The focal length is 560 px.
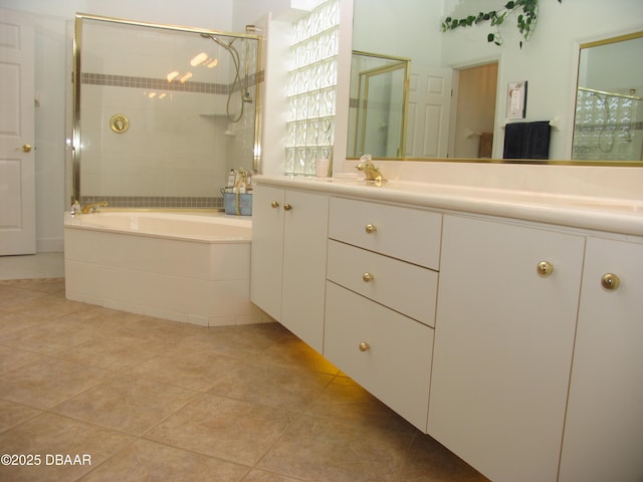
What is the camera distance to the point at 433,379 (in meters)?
1.40

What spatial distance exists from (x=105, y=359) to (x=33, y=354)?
0.98 ft

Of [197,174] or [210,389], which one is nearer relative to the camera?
[210,389]

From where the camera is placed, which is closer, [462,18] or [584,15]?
[584,15]

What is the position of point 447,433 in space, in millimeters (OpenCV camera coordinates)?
(306, 467, 1359)

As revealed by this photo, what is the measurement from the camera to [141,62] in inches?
152

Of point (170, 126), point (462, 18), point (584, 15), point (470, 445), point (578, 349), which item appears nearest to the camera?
point (578, 349)

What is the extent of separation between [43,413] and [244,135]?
255 cm

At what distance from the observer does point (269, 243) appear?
8.08 ft

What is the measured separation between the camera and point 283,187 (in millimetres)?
2297

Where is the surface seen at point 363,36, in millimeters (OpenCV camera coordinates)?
(198, -970, 2654)

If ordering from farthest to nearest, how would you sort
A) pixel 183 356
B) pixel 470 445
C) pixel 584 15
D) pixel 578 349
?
1. pixel 183 356
2. pixel 584 15
3. pixel 470 445
4. pixel 578 349

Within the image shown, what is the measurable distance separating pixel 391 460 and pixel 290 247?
935mm

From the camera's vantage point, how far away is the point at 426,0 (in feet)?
7.16

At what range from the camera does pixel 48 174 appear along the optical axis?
436 cm

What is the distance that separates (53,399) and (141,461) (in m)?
0.54

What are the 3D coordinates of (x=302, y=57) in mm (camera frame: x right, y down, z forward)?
(-116, -1142, 3484)

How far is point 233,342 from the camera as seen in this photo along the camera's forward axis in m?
2.57

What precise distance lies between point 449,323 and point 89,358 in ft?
5.20

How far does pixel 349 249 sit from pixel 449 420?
649mm

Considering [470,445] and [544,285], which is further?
[470,445]

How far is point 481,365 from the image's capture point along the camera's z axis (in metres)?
1.24

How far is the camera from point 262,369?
2266 mm
